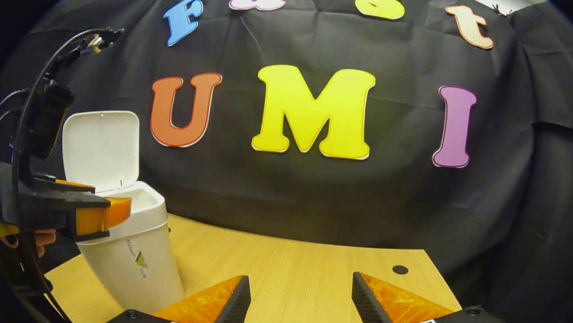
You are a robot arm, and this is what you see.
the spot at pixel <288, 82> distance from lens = 0.627 m
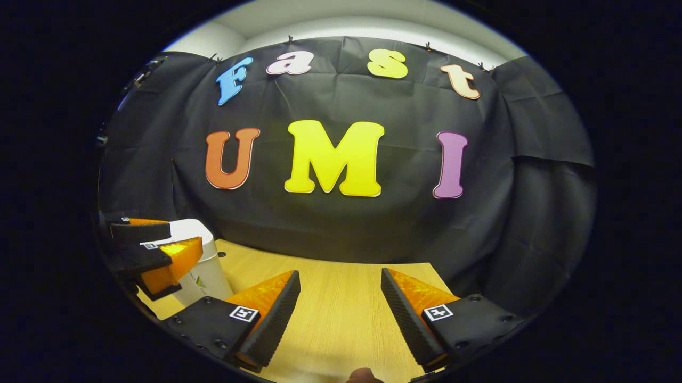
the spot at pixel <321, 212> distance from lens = 0.613 m
